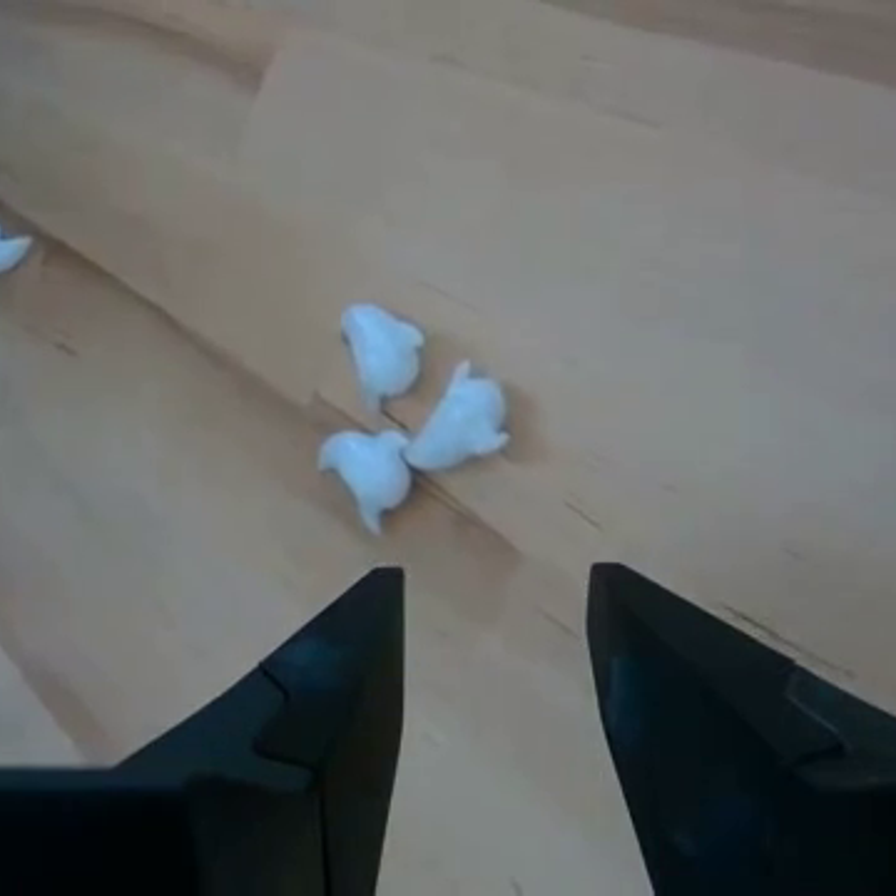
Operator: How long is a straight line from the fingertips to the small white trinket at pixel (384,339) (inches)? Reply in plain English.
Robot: The separation between the fingertips and the small white trinket at pixel (384,339) measures 3.8 in.
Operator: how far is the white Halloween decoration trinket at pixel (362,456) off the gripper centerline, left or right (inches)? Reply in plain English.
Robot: Centering the tool tip on the white Halloween decoration trinket at pixel (362,456) calls for a sideways translation of 1.0 in left.
